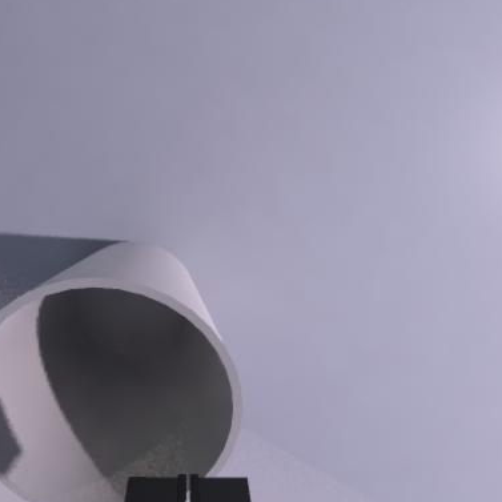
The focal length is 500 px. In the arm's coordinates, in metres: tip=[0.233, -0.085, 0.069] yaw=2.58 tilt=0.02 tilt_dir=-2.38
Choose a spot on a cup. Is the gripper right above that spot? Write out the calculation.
Cup: pixel (101, 385)
Spot straight below the gripper: (188, 318)
Error right in the image ~ -0.040 m
Error up in the image ~ -0.023 m
Image right, in the arm's axes = (cos(yaw), sin(yaw)) = (cos(2.58), sin(2.58)) = (-0.846, 0.533)
Image up, in the arm's axes = (-sin(yaw), cos(yaw)) = (-0.533, -0.846)
Move = error right * image right + error up * image up = -0.040 * (-0.846, 0.533) + (-0.023) * (-0.533, -0.846) = (0.046, -0.002) m
Goal = tip + move = (0.233, -0.085) + (0.046, -0.002) = (0.279, -0.087) m
Distance to move = sqrt(0.046**2 + (-0.002)**2) = 0.046 m
Lined up (within 0.02 m)? 0.046 >= 0.02, so no
